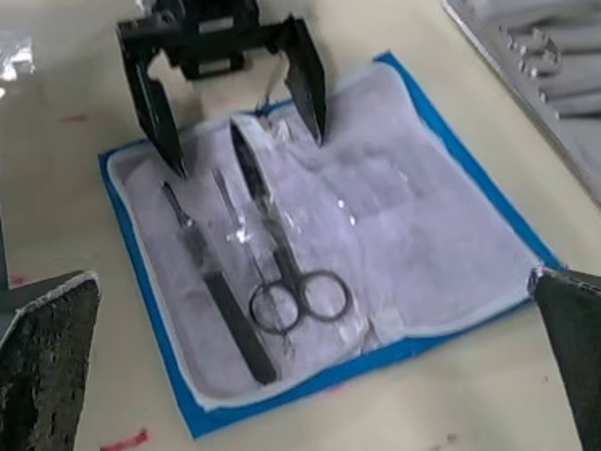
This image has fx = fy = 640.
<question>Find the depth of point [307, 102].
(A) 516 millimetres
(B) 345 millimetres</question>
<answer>B</answer>
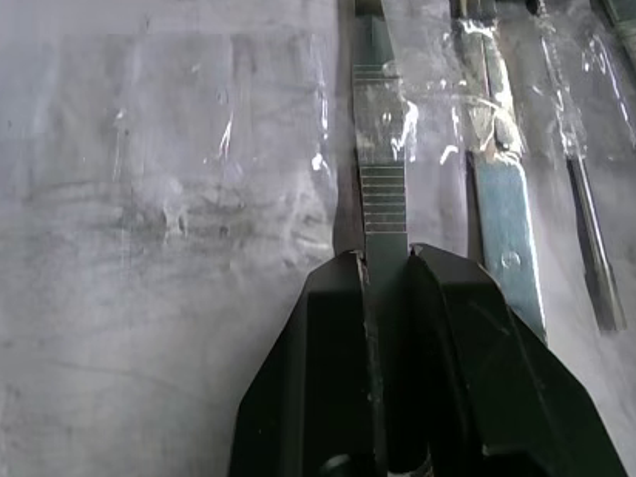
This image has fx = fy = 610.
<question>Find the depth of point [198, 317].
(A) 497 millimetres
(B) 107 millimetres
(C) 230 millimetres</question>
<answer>B</answer>
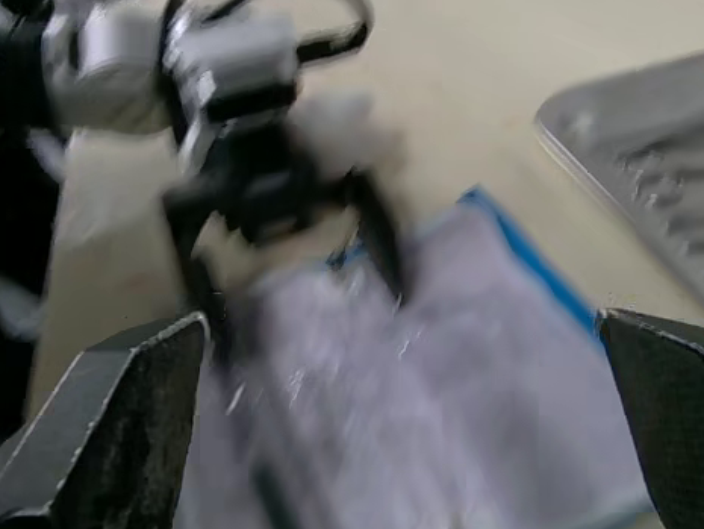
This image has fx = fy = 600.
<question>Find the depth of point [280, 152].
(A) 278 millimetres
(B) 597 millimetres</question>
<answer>A</answer>
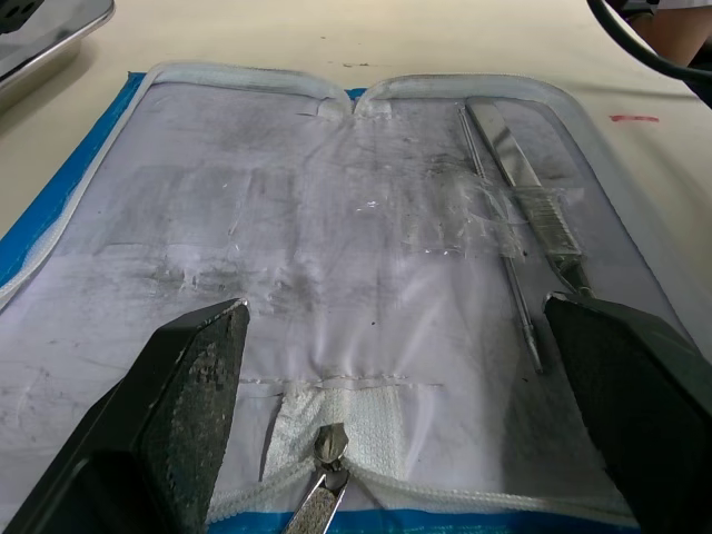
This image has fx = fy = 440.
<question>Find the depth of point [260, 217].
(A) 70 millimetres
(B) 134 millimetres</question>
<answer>B</answer>
